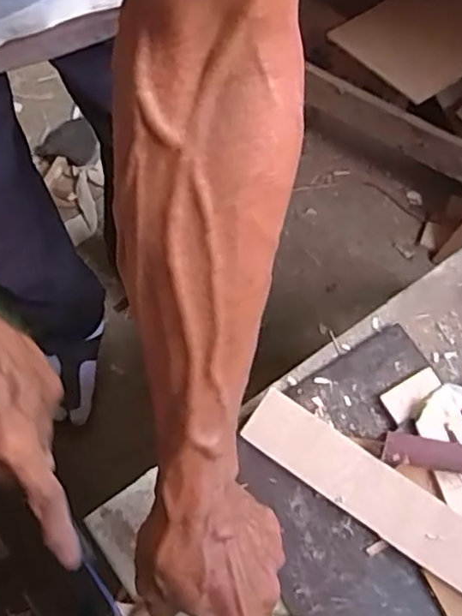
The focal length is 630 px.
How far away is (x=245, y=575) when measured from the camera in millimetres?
353

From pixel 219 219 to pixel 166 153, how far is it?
0.111 feet

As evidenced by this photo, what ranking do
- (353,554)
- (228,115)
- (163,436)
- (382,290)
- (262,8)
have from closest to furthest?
1. (262,8)
2. (228,115)
3. (163,436)
4. (353,554)
5. (382,290)

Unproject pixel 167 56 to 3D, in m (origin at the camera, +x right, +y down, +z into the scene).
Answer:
(-0.024, -0.092, 0.236)

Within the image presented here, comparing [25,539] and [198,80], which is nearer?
[198,80]

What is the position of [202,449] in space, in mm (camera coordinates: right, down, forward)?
(-15, 71, 317)

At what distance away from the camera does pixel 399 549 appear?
430 mm

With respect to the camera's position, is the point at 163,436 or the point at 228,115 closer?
the point at 228,115

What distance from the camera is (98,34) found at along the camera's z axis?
1.719ft

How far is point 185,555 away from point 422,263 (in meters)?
0.943

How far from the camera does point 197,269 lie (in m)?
0.274

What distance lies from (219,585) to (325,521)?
4.67 inches

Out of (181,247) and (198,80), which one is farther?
(181,247)

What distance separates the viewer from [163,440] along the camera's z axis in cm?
32.7

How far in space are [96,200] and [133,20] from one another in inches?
38.40

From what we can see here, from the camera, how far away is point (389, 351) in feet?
1.615

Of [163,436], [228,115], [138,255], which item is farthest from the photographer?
[163,436]

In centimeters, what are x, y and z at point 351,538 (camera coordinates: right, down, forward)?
(8.1, 15.8, 43.6)

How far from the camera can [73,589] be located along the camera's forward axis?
2.945 feet

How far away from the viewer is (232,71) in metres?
0.240

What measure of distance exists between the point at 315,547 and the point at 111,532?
141 mm

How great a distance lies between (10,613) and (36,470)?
0.656 metres

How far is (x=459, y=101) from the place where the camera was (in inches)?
46.98
